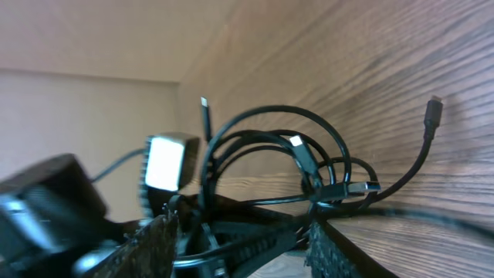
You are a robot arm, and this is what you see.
Measured left/right from the fingertips, the black plug at (434, 104) sits 17 centimetres to the right.
The black plug at (434, 104) lies ahead of the gripper tips, along the gripper axis, by 15 centimetres.
